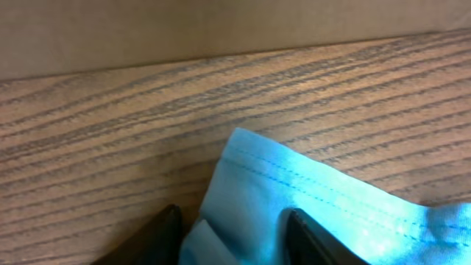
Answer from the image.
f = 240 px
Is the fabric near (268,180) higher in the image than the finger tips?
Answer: yes
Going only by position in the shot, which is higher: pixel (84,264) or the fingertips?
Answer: the fingertips
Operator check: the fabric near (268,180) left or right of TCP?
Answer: right
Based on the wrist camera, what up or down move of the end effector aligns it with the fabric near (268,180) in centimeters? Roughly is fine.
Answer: 1 up
